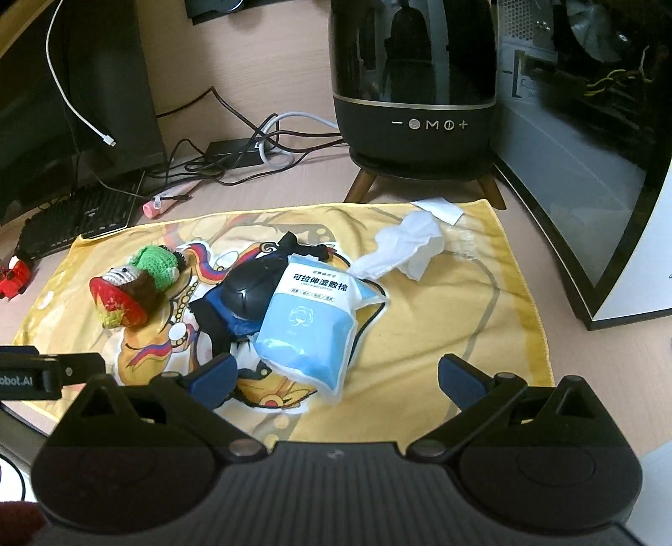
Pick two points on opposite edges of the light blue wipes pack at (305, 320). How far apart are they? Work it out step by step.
Real size ≈ 7.0 cm
Endpoints: (269, 304), (353, 343)
Size in the image = √((353 - 269)² + (343 - 304)²) = 93 px
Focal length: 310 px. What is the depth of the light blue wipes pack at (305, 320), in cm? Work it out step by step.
Distance = focal length · real size / size in the image = 310 · 7.0 / 93 = 23.3 cm
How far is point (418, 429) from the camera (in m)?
0.196
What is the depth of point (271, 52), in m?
0.417
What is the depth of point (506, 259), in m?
0.300
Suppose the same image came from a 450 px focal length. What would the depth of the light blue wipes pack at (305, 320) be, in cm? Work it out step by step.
Distance = focal length · real size / size in the image = 450 · 7.0 / 93 = 33.9 cm
